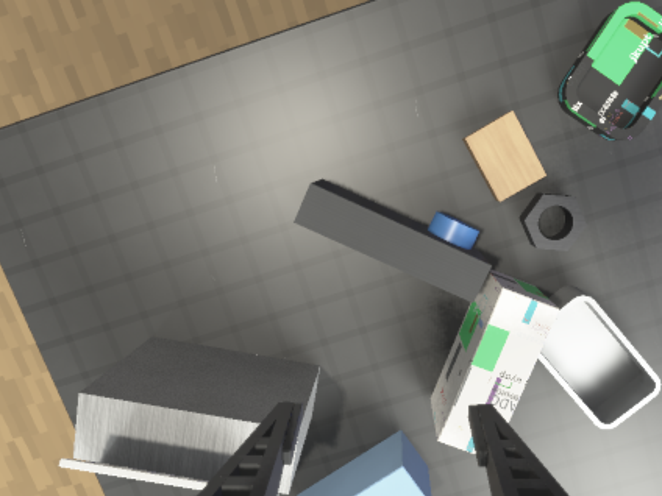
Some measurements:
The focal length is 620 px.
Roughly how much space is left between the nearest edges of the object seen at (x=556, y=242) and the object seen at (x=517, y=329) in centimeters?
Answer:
2.8
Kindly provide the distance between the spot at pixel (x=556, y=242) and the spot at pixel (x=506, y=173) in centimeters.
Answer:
6.1
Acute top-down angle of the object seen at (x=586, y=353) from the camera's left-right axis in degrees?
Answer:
48
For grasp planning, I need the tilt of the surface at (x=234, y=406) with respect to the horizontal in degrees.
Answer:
90
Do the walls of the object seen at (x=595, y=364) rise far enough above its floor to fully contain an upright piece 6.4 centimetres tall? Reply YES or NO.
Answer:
NO
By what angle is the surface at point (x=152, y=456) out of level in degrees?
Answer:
0
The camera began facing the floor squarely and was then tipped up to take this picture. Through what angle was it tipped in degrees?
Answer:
10
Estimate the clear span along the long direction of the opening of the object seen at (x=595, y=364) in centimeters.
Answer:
8.9
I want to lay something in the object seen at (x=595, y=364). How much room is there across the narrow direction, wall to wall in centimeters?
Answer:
4.9
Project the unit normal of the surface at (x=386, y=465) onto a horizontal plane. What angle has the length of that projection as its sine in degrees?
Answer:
89
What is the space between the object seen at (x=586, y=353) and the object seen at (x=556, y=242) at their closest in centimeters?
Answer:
3.1
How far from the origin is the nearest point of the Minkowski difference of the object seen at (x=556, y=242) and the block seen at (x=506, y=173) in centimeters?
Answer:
1.1
